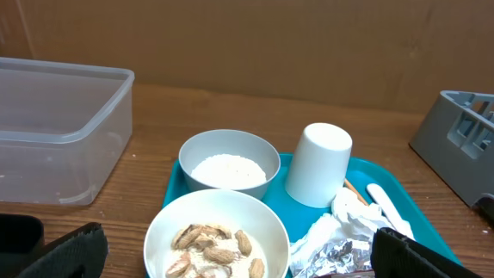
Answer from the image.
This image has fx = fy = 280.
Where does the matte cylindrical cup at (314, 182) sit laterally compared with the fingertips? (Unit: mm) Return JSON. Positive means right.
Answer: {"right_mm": 86}
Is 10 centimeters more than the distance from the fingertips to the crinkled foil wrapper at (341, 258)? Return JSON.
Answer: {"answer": false}
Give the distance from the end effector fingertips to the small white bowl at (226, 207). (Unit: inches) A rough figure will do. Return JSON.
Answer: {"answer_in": 8}
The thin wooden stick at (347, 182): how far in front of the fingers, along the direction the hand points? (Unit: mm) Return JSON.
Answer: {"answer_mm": 229}
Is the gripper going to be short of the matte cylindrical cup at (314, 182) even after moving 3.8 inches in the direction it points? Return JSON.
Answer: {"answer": true}
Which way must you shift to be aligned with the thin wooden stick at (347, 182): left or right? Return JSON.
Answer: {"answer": "right"}
